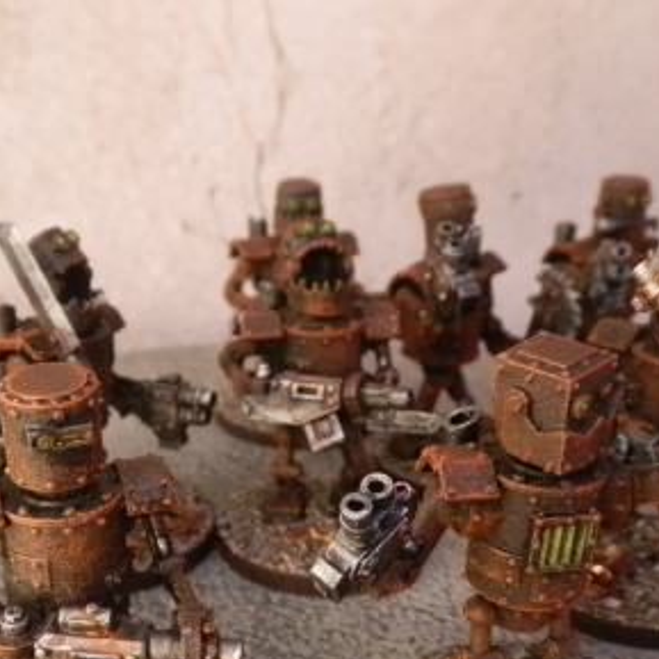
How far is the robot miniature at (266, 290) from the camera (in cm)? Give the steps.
Edge pixels: (322, 198), (219, 419)
Actual size ≈ 4.4 cm
Size in the image = √((322 − 219)² + (419 − 198)²) = 244 px
Focal length ≈ 990 px
Distance from the camera = focal length × actual size / size in the image = 990 × 4.4 / 244 = 17.9 cm
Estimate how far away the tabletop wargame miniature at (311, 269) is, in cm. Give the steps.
Edge pixels: (291, 177), (274, 444)
Actual size ≈ 4.8 cm
Size in the image = √((291 − 274)² + (444 − 177)²) = 268 px
Distance from the camera = focal length × actual size / size in the image = 990 × 4.8 / 268 = 17.7 cm
